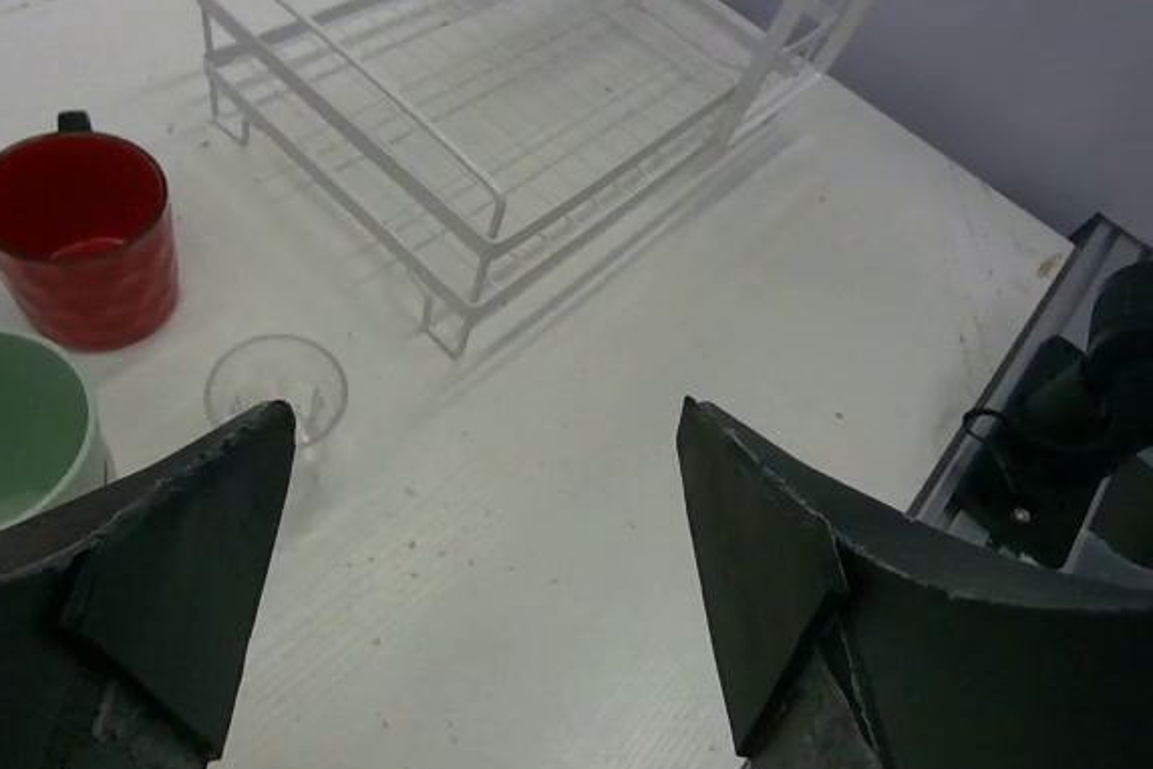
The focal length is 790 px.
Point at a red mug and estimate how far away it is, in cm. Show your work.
Position in the image: (69, 206)
Opposite edges: (27, 139), (150, 333)
Span in pixels = sqrt((150 - 27)**2 + (333 - 139)**2) = 230 px
Real span ~ 11.5 cm
Depth = focal length * real span / span in pixels = 790 * 11.5 / 230 = 39.5 cm
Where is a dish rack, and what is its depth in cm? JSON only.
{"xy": [489, 89], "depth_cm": 63.4}
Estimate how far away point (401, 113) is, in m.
0.592
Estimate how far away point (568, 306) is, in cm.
52.1
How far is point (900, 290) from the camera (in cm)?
60.6
